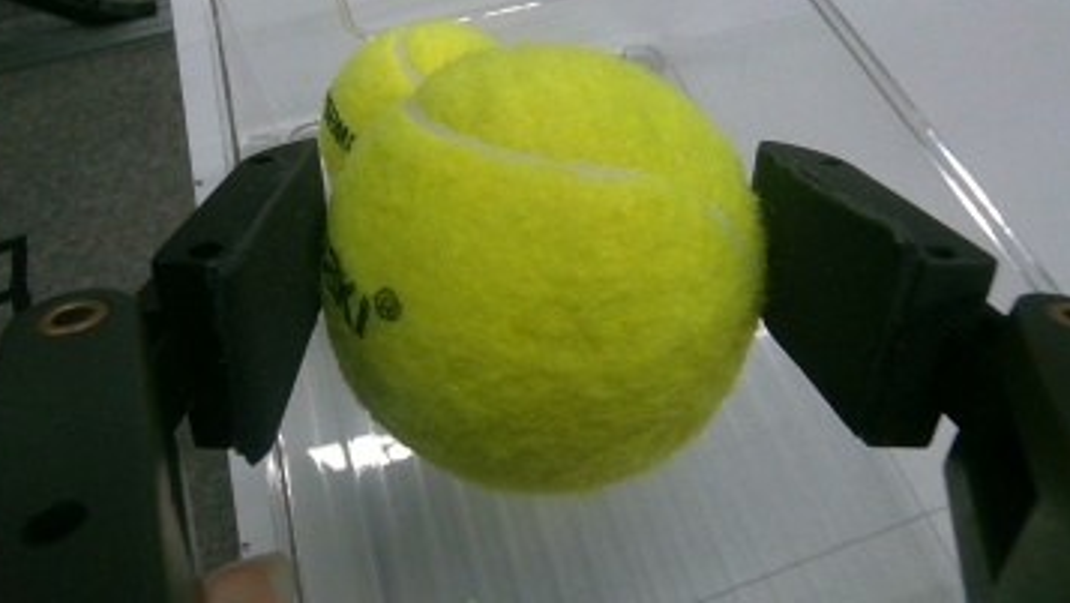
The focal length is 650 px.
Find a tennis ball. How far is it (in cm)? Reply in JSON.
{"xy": [543, 253], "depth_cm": 6.6}
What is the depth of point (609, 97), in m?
0.075
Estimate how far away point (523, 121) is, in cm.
7.1
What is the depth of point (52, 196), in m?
1.004
